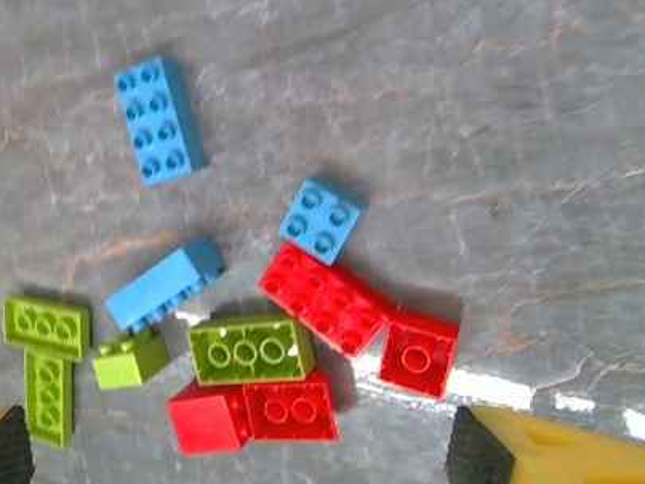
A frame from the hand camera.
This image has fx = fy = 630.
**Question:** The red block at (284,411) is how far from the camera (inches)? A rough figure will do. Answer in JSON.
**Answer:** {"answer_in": 13}

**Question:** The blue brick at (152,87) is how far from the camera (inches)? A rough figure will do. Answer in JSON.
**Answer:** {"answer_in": 13}

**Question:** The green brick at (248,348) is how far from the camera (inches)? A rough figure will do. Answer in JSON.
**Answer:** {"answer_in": 14}

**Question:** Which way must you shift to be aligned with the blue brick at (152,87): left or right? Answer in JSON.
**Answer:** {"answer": "left"}

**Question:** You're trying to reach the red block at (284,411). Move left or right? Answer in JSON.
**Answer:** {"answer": "right"}

